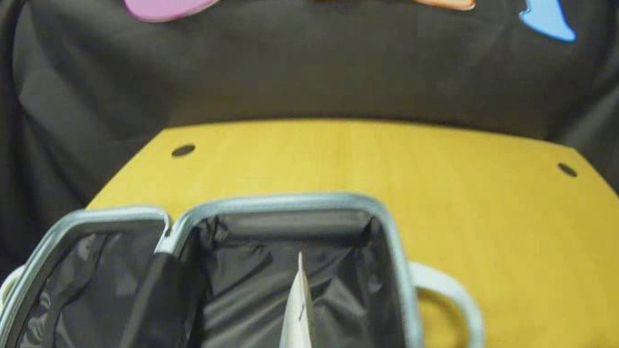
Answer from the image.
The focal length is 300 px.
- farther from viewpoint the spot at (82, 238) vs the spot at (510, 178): the spot at (510, 178)
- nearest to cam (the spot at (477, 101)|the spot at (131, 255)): the spot at (131, 255)
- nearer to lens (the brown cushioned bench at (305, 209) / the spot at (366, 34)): no brown cushioned bench in this image
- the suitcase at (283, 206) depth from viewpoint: 306 millimeters
